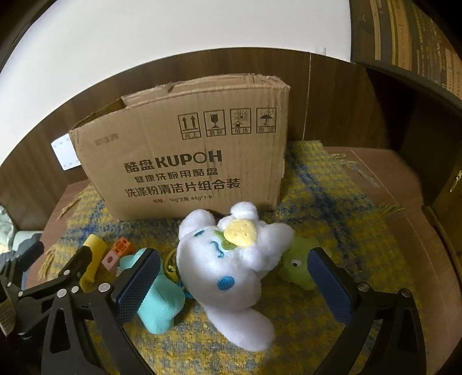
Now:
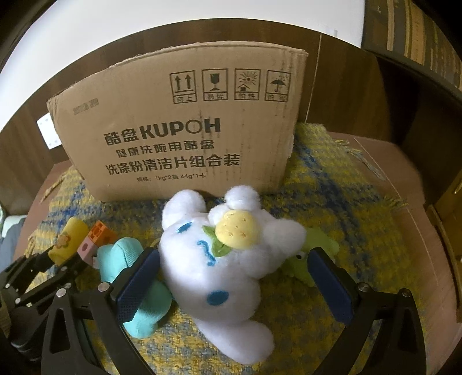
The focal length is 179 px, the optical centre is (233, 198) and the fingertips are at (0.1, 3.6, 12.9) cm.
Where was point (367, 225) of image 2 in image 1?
[359, 232]
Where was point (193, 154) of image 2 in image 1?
[200, 180]
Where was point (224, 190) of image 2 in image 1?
[228, 207]
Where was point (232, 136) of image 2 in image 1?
[232, 164]
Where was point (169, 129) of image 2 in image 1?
[180, 160]
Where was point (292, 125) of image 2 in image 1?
[282, 151]
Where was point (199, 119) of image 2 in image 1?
[204, 151]
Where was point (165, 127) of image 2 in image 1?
[176, 158]
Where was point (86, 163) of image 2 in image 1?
[107, 187]
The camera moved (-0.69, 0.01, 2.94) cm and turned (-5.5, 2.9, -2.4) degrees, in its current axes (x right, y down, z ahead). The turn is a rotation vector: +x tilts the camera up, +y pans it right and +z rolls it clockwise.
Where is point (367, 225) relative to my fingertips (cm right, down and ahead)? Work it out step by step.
Match in image 1: (359, 232)
Lens distortion: too large to triangulate
Estimated depth ≈ 16.5 cm
Right of the camera ≈ 15.8 cm
Down from the camera ≈ 3.3 cm
From the fingertips = (right, down, depth) - fingertips = (15.8, 3.3, 16.5) - (0.1, 3.6, 12.9) = (15.7, -0.3, 3.6) cm
Between the fingers? no
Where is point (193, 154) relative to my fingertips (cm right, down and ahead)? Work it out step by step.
Match in image 1: (200, 180)
Lens distortion: small
Without the rotation = (200, 180) rotated by (5.5, -2.9, 2.4) degrees = (191, 161)
Disparity in y = 161 - 154 = 7 px, too small to triangulate
Estimated depth ≈ 14.5 cm
Right of the camera ≈ -3.4 cm
Down from the camera ≈ -3.7 cm
From the fingertips = (right, down, depth) - fingertips = (-3.4, -3.7, 14.5) - (0.1, 3.6, 12.9) = (-3.5, -7.3, 1.6) cm
Between the fingers? no
